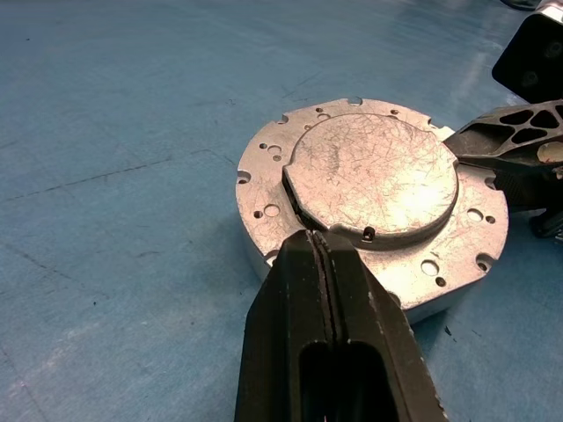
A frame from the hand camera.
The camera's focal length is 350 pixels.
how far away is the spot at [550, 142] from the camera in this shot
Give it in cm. 12.6 centimetres, roughly.
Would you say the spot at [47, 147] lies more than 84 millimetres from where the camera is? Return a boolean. true
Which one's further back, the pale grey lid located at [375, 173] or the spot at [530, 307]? The spot at [530, 307] is deeper.
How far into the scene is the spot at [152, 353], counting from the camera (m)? Depth: 0.111 metres.
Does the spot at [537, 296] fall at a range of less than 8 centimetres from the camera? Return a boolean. false
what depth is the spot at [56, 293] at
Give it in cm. It's 12.1 centimetres away.
